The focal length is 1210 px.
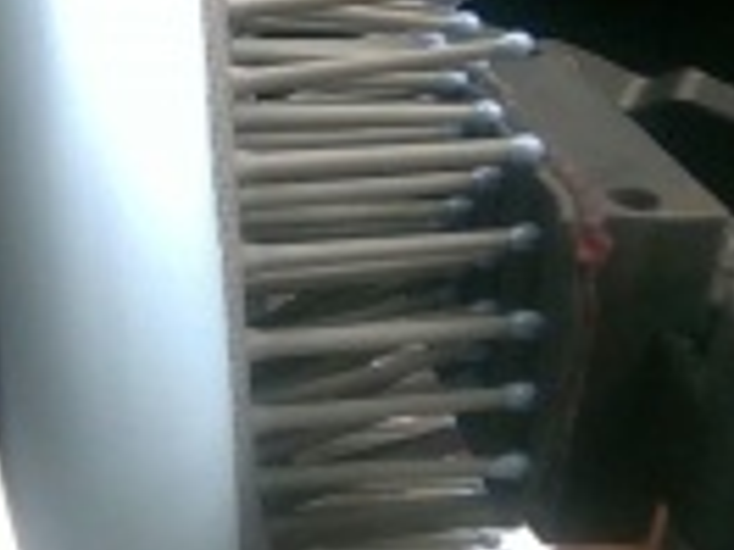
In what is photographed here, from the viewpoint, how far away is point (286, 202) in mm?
95

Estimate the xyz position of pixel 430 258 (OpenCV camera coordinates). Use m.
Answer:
(0.004, -0.001, 0.094)

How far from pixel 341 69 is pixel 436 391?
0.098 ft

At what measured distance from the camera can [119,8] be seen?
78 millimetres

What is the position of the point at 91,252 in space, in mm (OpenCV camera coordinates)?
(-17, -1, 75)

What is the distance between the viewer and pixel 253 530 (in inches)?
3.38

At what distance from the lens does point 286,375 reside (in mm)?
93

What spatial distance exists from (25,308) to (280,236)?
0.025 m

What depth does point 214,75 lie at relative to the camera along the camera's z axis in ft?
0.279

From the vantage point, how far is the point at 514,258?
93 millimetres

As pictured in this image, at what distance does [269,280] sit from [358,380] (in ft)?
0.033

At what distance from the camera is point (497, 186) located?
97 mm

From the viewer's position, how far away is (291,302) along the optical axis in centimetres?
9.5

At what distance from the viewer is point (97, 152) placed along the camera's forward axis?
75 millimetres

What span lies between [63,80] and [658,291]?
43 mm

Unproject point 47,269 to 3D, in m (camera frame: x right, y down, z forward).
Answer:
(-0.021, 0.000, 0.076)
